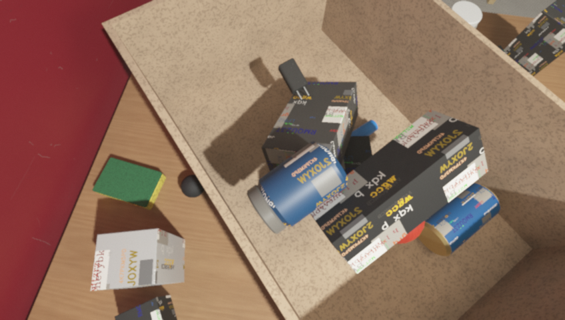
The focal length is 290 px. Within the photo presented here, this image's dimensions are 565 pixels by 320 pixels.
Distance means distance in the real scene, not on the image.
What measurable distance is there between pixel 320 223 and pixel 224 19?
1.189 ft

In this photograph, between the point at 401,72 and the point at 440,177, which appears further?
the point at 401,72

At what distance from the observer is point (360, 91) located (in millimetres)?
607

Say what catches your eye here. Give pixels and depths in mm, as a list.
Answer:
- can (459, 219): 446 mm
- box (138, 259): 366 mm
- plug (293, 77): 457 mm
- sponge (130, 183): 502 mm

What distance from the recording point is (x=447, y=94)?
47.1cm

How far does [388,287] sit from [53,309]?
1.716 feet

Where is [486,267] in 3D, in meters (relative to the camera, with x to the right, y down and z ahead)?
(0.335, 0.176, 0.484)

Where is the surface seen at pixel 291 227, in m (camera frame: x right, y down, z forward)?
(0.015, 0.115, 0.502)

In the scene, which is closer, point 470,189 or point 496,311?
point 496,311

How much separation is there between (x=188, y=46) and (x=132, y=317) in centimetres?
41.0

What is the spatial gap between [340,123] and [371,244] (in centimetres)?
16.5

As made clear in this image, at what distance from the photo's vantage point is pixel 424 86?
0.50 meters

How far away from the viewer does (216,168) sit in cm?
54.0

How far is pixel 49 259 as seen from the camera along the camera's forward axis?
0.51m

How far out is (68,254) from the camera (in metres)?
0.48

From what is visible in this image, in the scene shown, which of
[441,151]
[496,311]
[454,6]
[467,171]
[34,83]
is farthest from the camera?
[454,6]

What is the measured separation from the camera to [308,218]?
509mm

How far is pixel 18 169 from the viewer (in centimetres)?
42.7
